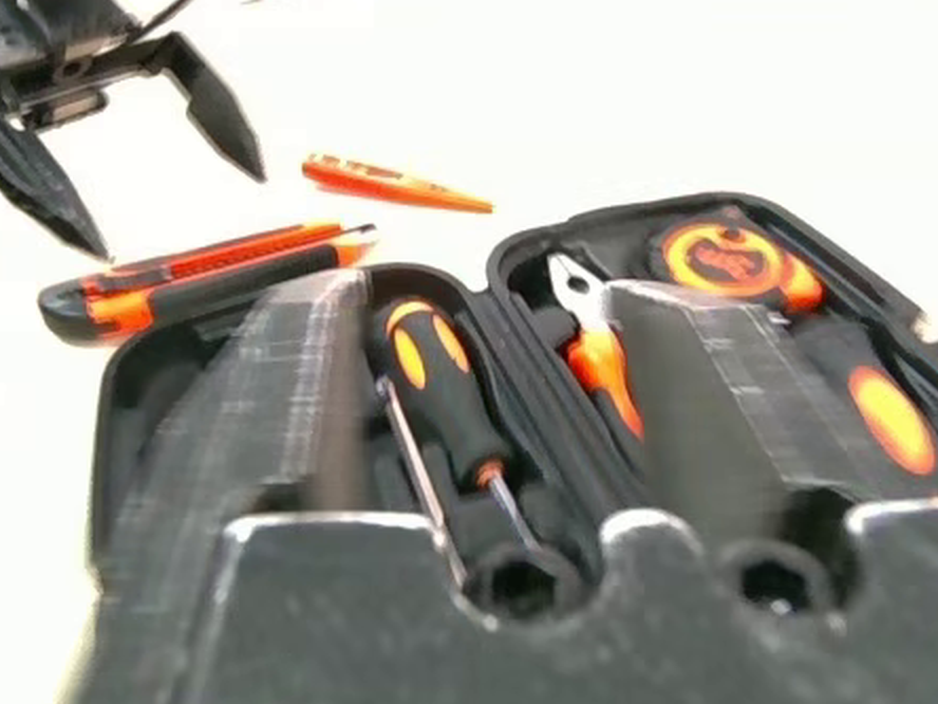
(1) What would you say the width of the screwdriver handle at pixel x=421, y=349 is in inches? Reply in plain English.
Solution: Maybe 1.1 inches.
